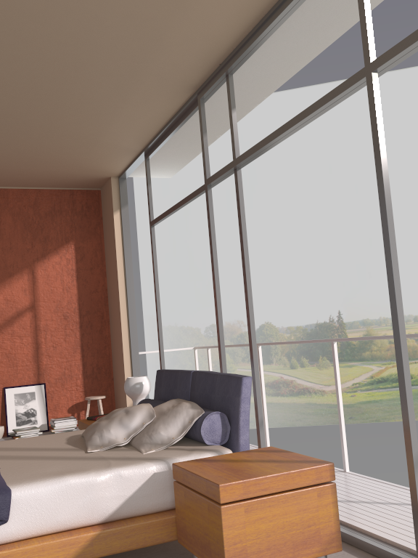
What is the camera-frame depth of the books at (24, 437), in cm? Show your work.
Edges: (12, 437), (38, 437)
Real span across the line of sight ≈ 27.8 cm
Span in the image = 38 − 12 = 26 px
Focal length ≈ 640 px
Depth = focal length × real span ÷ span in the image = 640 × 27.8 ÷ 26 = 684.3 cm
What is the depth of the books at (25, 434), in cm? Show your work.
Edges: (12, 436), (42, 433)
Real span across the line of sight ≈ 33.2 cm
Span in the image = √((42 − 12)² + (436 − 433)²) = 30 px
Depth = focal length × real span ÷ span in the image = 640 × 33.2 ÷ 30 = 708.3 cm
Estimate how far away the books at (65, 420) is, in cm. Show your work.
Edges: (49, 421), (76, 421)
Real span across the line of sight ≈ 30.7 cm
Span in the image = 76 − 49 = 27 px
Depth = focal length × real span ÷ span in the image = 640 × 30.7 ÷ 27 = 727.7 cm
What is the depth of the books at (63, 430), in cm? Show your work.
Edges: (51, 431), (78, 429)
Real span across the line of sight ≈ 29.9 cm
Span in the image = √((78 − 51)² + (431 − 429)²) = 27 px
Depth = focal length × real span ÷ span in the image = 640 × 29.9 ÷ 27 = 708.7 cm
